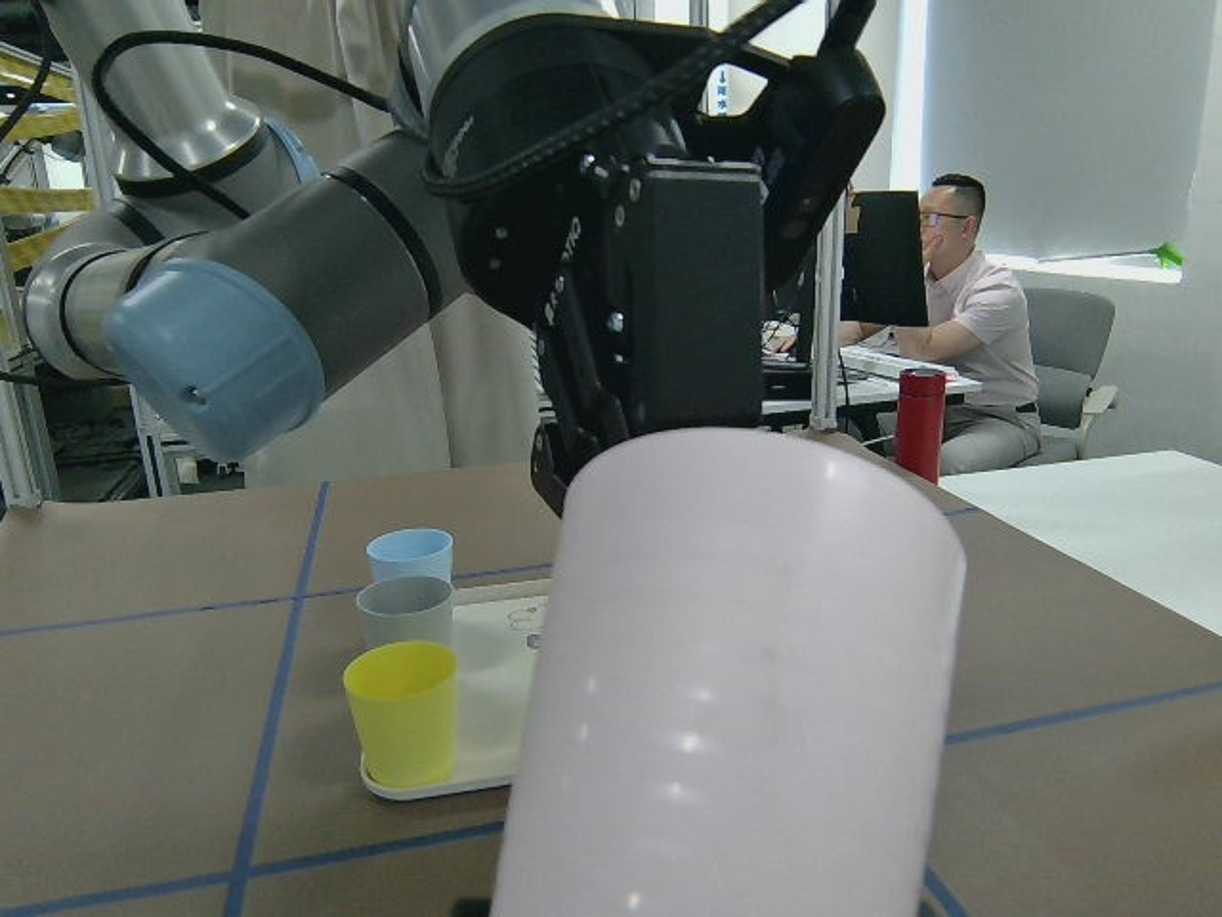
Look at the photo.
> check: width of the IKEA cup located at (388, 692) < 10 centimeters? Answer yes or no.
yes
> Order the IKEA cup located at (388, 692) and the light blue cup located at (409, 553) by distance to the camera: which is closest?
IKEA cup
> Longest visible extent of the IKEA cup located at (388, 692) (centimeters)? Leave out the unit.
9.7
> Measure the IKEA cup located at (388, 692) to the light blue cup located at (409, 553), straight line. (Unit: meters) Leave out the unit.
0.221
